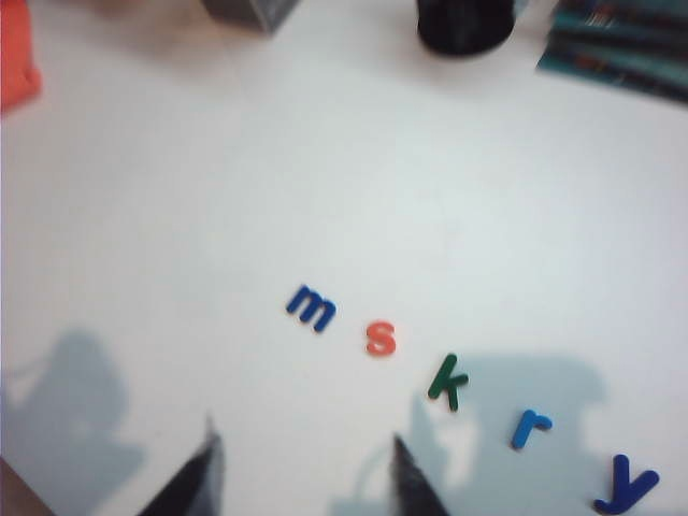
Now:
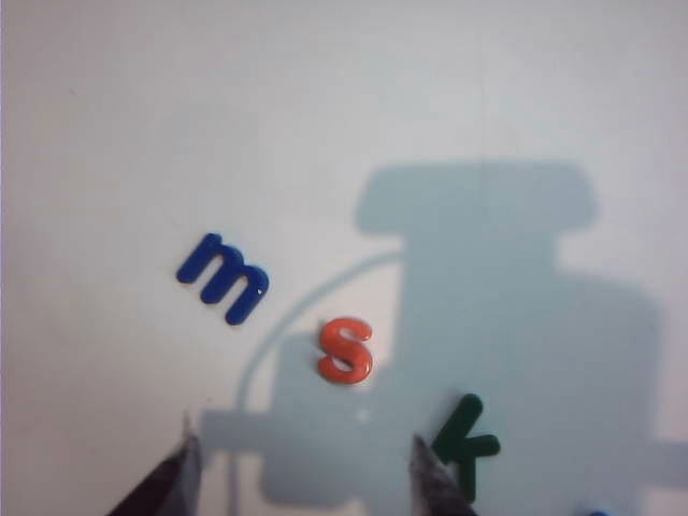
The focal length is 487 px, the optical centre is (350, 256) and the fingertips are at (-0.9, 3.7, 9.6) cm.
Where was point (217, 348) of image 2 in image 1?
[308, 346]
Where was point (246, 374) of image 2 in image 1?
[325, 357]
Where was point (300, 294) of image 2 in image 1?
[354, 312]
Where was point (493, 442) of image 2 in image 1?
[465, 376]
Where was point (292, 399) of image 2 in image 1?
[351, 367]
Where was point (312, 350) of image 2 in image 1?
[361, 341]
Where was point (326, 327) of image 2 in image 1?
[368, 327]
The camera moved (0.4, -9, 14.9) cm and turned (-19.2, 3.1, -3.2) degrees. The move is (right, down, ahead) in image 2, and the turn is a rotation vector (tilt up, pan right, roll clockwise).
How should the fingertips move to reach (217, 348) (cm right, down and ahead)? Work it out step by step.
In image 1: (308, 346)
Lens distortion: small
Corrected for the turn = (308, 346) rotated by (19.2, -3.1, 3.2) degrees = (281, 178)
Disparity in y = 178 − 348 = -170 px
Pixels from centre = 178 − 256 = -78 px
Depth = (focal length × move down − pixels from centre × move ahead) ÷ disparity = (487 × (-9) − (-78) × 14.9) ÷ (-170) = (-4383 − (-1162.2)) ÷ (-170) = -3220.8 ÷ (-170) = 18.9 cm
Right of the camera = (x − centre x) × depth ÷ focal length = (217 − 350) × 18.9 ÷ 487 = -5.2 cm
Down from the camera = (y − centre y) × depth ÷ focal length = (348 − 256) × 18.9 ÷ 487 = 3.6 cm
From the fingertips = (right, down, depth) − fingertips = (-5.2, 3.6, 18.9) − (-0.9, 3.7, 9.6) = (-4.3, -0.1, 9.3) cm
If I closed now, would that point be between the fingertips? no
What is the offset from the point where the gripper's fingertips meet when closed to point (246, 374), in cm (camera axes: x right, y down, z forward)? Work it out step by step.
In image 1: (325, 357)
Lens distortion: small
Corrected for the turn = (325, 357) rotated by (19.2, -3.1, 3.2) degrees = (298, 190)
Disparity in y = 190 − 374 = -184 px
Pixels from centre = 190 − 256 = -66 px
Depth = (focal length × move down − pixels from centre × move ahead) ÷ disparity = (487 × (-9) − (-66) × 14.9) ÷ (-184) = (-4383 − (-983.4)) ÷ (-184) = -3399.6 ÷ (-184) = 18.5 cm
Right of the camera = (x − centre x) × depth ÷ focal length = (246 − 350) × 18.5 ÷ 487 = -4.0 cm
Down from the camera = (y − centre y) × depth ÷ focal length = (374 − 256) × 18.5 ÷ 487 = 4.5 cm
From the fingertips = (right, down, depth) − fingertips = (-4.0, 4.5, 18.5) − (-0.9, 3.7, 9.6) = (-3.1, 0.8, 8.9) cm
If I closed now, would that point be between the fingertips? no
